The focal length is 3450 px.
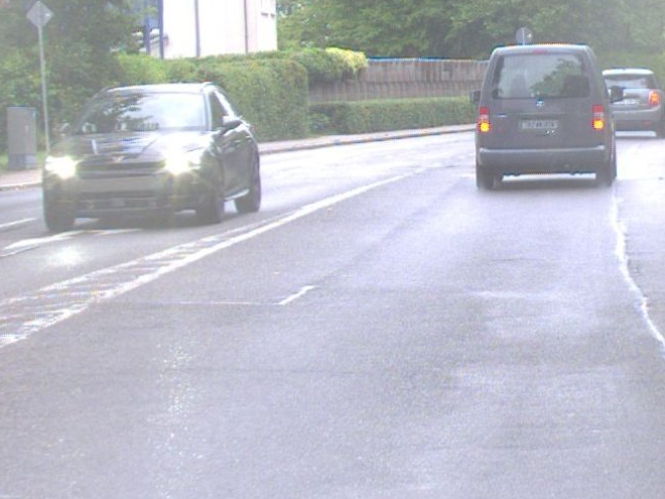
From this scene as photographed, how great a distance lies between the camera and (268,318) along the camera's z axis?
21.0 metres

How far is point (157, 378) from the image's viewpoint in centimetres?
1706

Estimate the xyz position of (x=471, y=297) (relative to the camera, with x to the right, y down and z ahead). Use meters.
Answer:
(0.93, 0.32, 23.06)

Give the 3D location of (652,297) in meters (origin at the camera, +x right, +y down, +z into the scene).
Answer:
(2.13, 0.32, 23.02)

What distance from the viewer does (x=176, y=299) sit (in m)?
22.8

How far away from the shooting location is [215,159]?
1390 inches

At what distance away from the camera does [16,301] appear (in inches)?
920

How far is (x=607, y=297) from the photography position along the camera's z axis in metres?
23.1

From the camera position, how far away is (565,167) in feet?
142

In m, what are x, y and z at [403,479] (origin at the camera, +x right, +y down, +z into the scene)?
(0.26, 0.84, 12.85)

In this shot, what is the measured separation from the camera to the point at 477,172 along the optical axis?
142 ft

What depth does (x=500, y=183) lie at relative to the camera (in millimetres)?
43384
